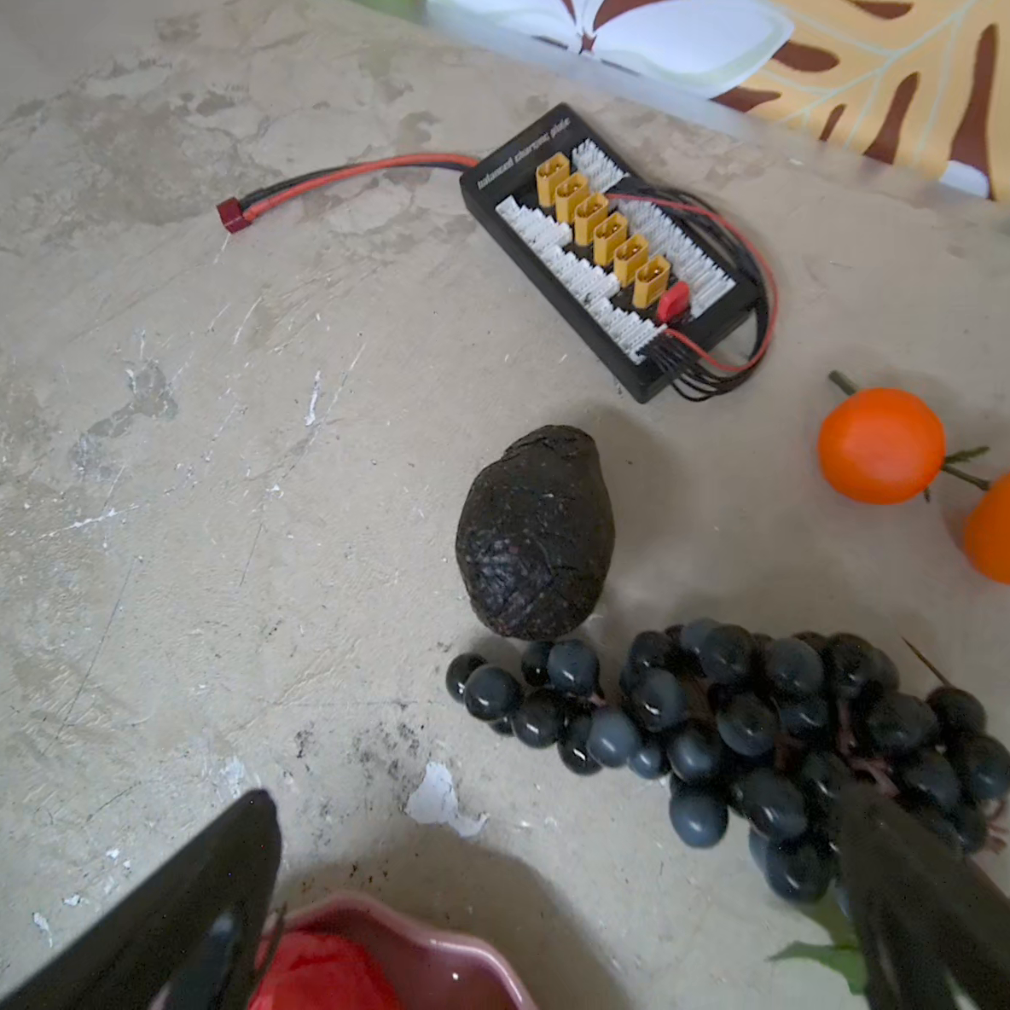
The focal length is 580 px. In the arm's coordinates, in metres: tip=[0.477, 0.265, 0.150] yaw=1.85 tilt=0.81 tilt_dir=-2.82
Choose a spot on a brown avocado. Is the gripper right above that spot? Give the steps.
Brown avocado: pixel (533, 531)
Where the gripper would land: (570, 771)
Error right in the image: about -0.011 m
Error up in the image: about 0.070 m
Image right, in the arm's axes = (cos(yaw), sin(yaw)) = (cos(1.85), sin(1.85)) = (-0.276, 0.961)
Image up, in the arm's axes = (-sin(yaw), cos(yaw)) = (-0.961, -0.276)
Move = error right * image right + error up * image up = -0.011 * (-0.276, 0.961) + 0.070 * (-0.961, -0.276) = (-0.064, -0.030) m
New position = tip + move = (0.477, 0.265) + (-0.064, -0.030) = (0.413, 0.235) m
Length of the move = sqrt((-0.064)^2 + (-0.030)^2) = 0.071 m
Lined up (within 0.02 m)? 0.071 >= 0.02, so no
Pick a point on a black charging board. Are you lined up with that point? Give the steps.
Black charging board: pixel (610, 252)
Where the gripper would land: (570, 771)
Error right in the image: about 0.019 m
Error up in the image: about 0.201 m
Image right, in the arm's axes = (cos(yaw), sin(yaw)) = (cos(1.85), sin(1.85)) = (-0.276, 0.961)
Image up, in the arm's axes = (-sin(yaw), cos(yaw)) = (-0.961, -0.276)
Move = error right * image right + error up * image up = 0.019 * (-0.276, 0.961) + 0.201 * (-0.961, -0.276) = (-0.198, -0.037) m
New position = tip + move = (0.477, 0.265) + (-0.198, -0.037) = (0.279, 0.228) m
Length of the move = sqrt((-0.198)^2 + (-0.037)^2) = 0.201 m
Lined up (within 0.02 m)? 0.201 >= 0.02, so no
